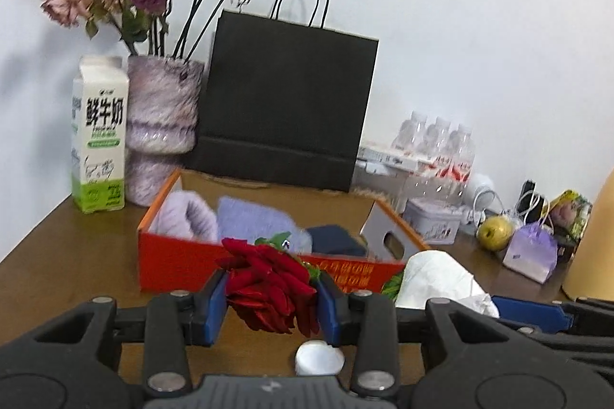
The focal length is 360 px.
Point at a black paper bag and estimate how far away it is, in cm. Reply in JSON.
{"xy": [288, 115], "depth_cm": 54.0}
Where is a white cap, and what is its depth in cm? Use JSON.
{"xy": [319, 356], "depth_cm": 27.7}
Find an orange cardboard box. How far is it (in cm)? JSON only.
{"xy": [178, 258], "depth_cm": 33.2}
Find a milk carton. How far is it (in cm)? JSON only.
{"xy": [98, 139], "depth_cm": 46.7}
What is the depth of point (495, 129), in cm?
70.6
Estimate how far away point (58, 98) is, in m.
0.583
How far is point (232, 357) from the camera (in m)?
0.283
